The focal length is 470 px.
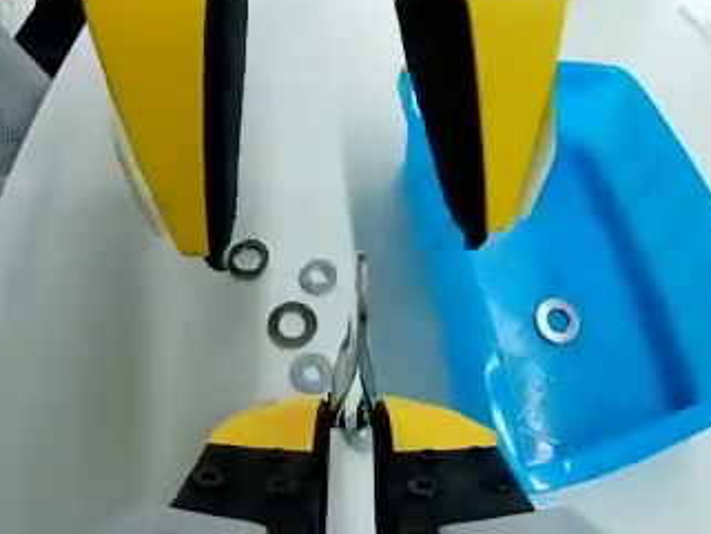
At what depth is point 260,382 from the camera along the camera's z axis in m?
0.170

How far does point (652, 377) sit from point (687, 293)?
0.039 m

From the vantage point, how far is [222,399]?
6.54 inches

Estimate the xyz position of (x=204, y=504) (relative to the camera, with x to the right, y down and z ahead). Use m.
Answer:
(-0.024, 0.040, 0.068)

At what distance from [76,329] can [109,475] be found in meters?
0.065

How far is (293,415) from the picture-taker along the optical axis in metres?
0.102

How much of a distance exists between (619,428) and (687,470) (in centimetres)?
4.3

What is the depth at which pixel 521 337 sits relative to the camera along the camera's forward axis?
178 millimetres

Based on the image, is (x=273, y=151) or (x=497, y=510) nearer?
(x=497, y=510)

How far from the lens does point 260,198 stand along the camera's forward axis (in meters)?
0.213

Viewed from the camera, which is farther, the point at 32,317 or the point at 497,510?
the point at 32,317

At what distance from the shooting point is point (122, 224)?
0.203m

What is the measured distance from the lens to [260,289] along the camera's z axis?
0.623ft

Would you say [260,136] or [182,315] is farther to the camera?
[260,136]

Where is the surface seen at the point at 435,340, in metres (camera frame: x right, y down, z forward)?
(0.031, 0.029, 0.181)

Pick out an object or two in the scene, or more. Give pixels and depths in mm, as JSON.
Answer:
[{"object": "loose washers", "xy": [295, 326], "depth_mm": 182}]

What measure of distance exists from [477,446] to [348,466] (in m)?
0.079

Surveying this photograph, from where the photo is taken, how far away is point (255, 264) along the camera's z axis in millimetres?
195
